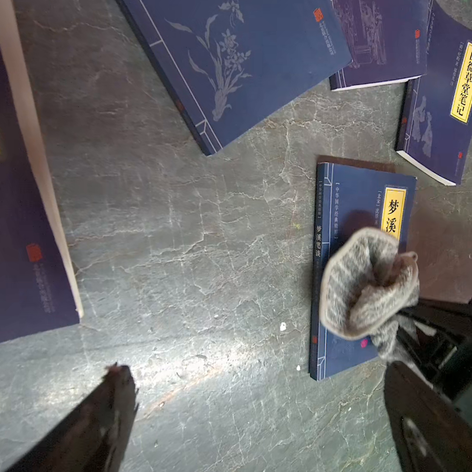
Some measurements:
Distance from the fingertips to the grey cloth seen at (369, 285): 19 centimetres.
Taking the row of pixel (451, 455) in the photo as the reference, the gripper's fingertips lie above it.
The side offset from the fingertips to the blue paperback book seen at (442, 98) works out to 23 centimetres to the right.
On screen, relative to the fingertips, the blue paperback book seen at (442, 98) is higher.
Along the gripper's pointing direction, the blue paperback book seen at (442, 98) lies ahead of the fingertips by 33 centimetres.
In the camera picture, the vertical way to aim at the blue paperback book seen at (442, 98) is up.
